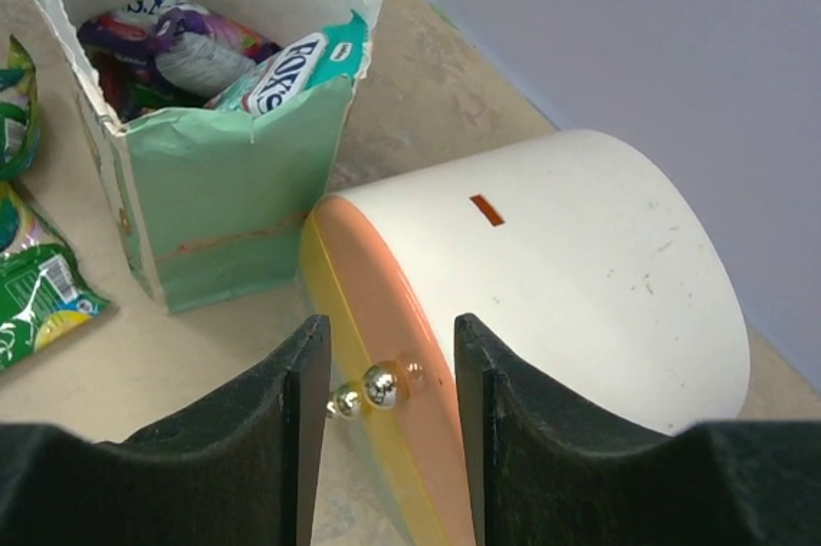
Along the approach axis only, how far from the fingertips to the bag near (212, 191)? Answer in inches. Approximately 4.9 inches
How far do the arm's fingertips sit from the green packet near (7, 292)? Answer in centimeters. Approximately 38.4 centimeters
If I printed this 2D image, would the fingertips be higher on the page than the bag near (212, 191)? No
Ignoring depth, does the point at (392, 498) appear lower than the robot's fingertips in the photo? Yes
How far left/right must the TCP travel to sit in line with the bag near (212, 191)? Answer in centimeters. 9.1 centimeters left
